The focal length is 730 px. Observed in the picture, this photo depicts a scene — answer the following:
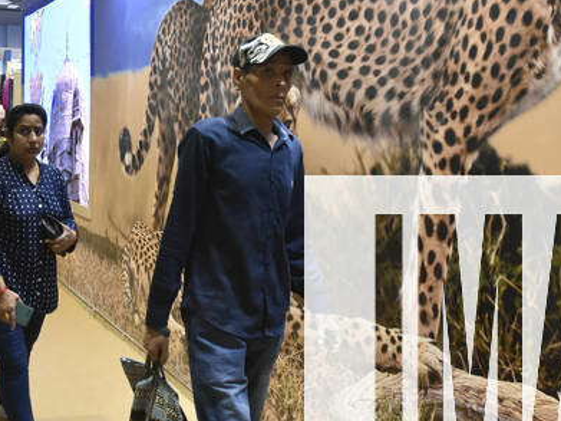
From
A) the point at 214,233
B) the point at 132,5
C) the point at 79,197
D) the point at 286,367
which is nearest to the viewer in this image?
the point at 214,233

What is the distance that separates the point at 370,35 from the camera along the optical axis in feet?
8.41

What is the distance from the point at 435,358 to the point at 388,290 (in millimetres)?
264

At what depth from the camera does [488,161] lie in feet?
7.03

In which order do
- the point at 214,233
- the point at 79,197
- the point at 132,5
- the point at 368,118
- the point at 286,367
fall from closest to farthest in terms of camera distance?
the point at 214,233 → the point at 368,118 → the point at 286,367 → the point at 132,5 → the point at 79,197

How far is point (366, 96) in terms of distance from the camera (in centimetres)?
259

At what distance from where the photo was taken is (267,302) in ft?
6.80

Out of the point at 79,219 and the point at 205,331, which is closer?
the point at 205,331

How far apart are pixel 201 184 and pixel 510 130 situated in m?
0.84

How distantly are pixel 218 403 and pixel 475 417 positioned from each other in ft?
2.47

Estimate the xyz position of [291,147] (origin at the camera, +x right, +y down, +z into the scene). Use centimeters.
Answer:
(2, -19, 211)

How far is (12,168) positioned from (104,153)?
2.31 meters

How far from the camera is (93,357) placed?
14.2ft

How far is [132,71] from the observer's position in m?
4.45

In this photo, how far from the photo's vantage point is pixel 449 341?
7.60 ft

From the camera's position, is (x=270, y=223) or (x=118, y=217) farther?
(x=118, y=217)

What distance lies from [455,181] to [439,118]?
20 cm

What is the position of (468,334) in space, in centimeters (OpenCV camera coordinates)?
(52, 35, 226)

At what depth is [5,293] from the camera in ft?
8.38

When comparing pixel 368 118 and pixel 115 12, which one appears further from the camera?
pixel 115 12

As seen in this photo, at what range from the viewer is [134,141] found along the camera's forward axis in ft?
14.6

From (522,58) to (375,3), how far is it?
26.5 inches

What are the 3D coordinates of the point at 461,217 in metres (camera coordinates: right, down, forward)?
(0.51, 0.01, 2.24)
